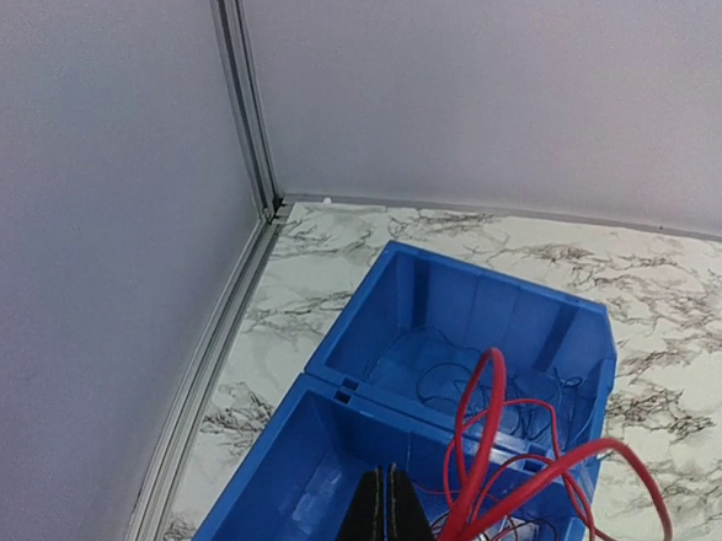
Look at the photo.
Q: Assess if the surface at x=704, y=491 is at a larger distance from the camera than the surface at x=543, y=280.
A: No
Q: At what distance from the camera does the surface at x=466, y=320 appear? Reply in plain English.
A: The camera is separated from the surface at x=466, y=320 by 38.8 cm.
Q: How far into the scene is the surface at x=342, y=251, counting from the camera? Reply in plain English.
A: In camera coordinates, the surface at x=342, y=251 has a depth of 53.8 cm.
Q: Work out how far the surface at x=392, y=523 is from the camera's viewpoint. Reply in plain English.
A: From the lens, the surface at x=392, y=523 is about 6.8 cm away.
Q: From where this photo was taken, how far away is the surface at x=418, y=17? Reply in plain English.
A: The depth at the surface at x=418, y=17 is 42.1 cm.
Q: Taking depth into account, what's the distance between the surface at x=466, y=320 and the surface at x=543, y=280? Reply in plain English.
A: The distance of the surface at x=466, y=320 from the surface at x=543, y=280 is about 15.7 cm.
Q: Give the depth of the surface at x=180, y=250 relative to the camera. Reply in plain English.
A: The distance from the camera to the surface at x=180, y=250 is 44.9 cm.
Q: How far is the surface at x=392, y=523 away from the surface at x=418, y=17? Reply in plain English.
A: As the crow flies, the surface at x=392, y=523 to the surface at x=418, y=17 is 49.6 cm.
